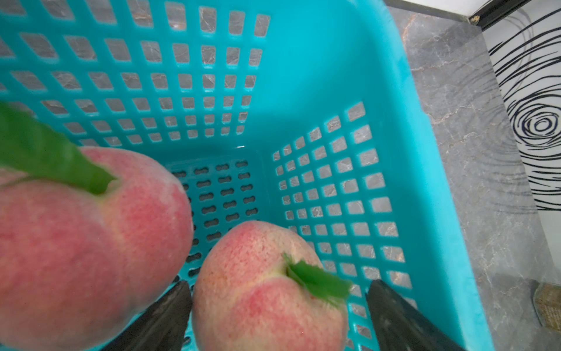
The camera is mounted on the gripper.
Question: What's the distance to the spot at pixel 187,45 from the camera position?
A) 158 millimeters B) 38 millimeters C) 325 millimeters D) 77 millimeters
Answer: D) 77 millimeters

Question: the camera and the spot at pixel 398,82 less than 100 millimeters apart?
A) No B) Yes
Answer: B) Yes

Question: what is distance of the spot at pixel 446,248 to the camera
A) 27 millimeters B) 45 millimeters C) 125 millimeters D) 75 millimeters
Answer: D) 75 millimeters

